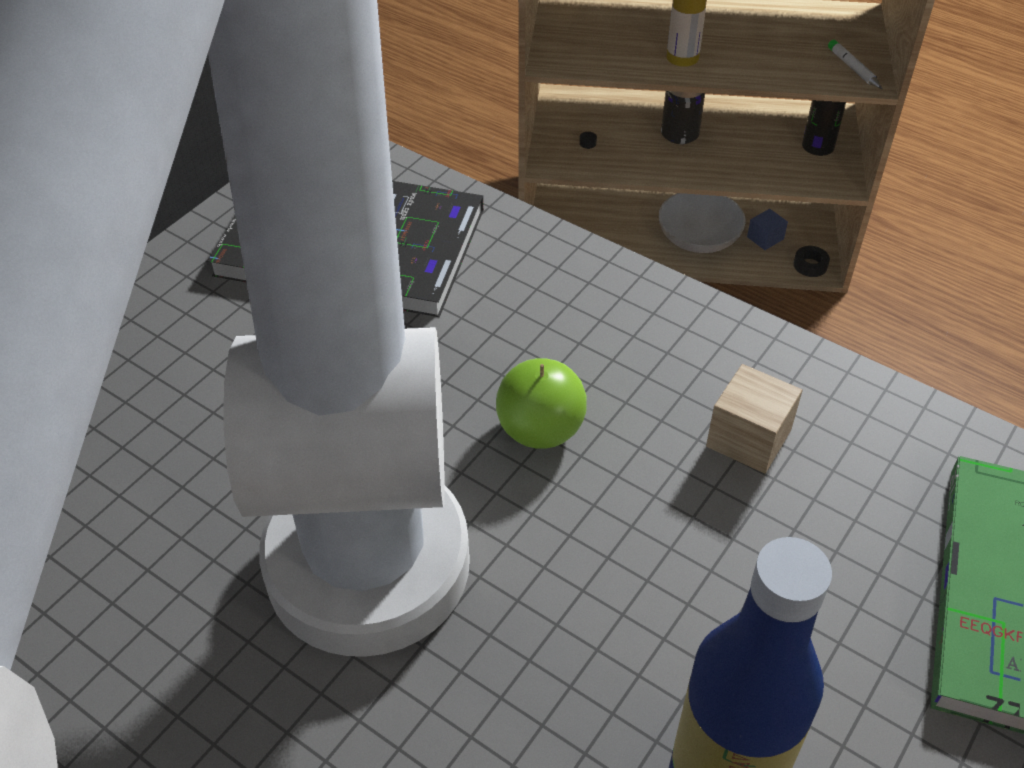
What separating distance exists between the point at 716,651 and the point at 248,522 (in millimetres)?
359

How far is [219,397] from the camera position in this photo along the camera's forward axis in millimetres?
830

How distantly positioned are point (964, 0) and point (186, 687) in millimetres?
2377

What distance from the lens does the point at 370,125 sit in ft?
1.679

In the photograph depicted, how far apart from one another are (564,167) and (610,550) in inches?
45.71

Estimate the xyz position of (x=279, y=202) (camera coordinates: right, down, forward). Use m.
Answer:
(-0.103, -0.081, 0.512)

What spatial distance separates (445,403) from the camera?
0.825m

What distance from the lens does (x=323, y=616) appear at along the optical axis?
26.52 inches

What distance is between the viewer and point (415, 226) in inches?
36.43

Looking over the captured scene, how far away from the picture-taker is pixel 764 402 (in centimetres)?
76.6

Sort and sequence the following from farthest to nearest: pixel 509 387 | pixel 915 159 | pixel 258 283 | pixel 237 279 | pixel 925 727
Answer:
pixel 915 159 > pixel 237 279 > pixel 509 387 > pixel 925 727 > pixel 258 283

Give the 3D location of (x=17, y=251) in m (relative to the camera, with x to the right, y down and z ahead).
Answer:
(-0.129, -0.034, 0.300)

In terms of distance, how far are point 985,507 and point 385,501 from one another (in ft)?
1.304

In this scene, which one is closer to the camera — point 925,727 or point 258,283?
point 258,283

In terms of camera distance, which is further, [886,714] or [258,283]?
[886,714]

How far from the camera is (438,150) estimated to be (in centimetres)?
215.6

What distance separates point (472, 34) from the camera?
7.912ft
